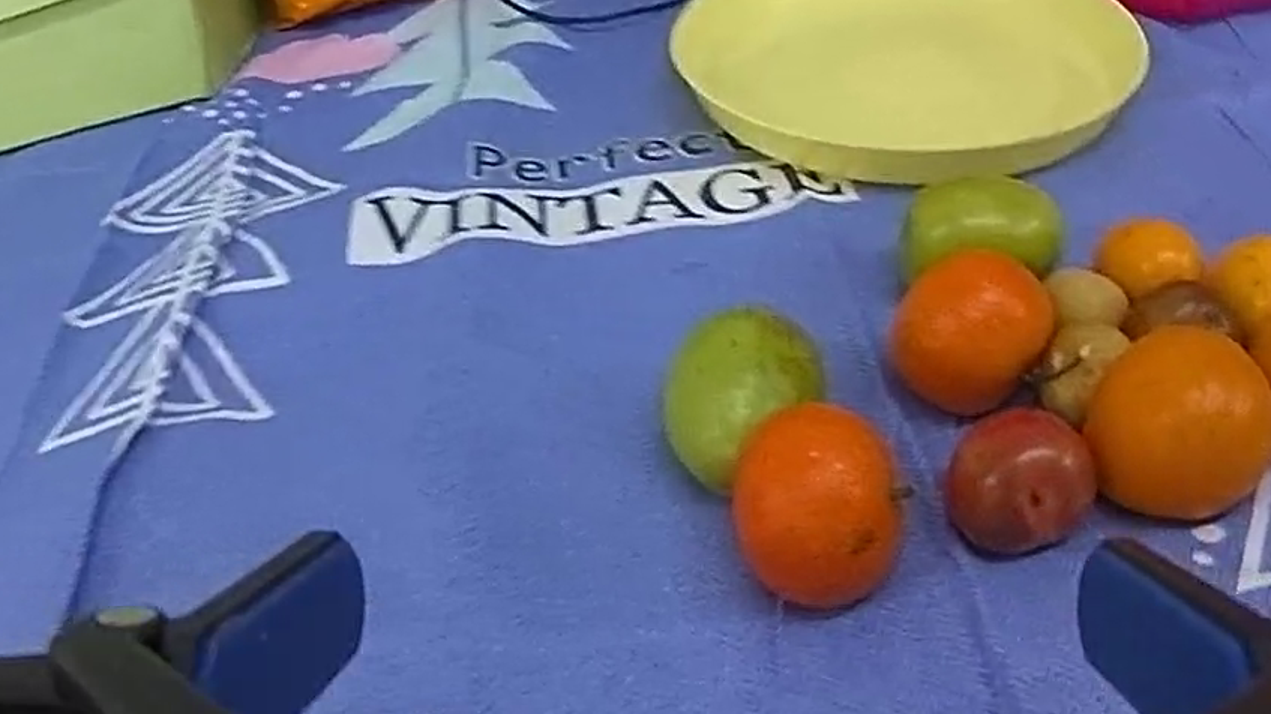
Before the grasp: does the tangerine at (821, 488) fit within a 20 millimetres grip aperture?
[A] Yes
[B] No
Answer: B
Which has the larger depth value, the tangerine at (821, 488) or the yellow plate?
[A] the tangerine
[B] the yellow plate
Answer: B
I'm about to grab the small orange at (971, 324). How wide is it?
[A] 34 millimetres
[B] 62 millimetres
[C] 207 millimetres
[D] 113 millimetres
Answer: A
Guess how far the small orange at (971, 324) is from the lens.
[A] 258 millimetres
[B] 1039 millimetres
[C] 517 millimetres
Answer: A
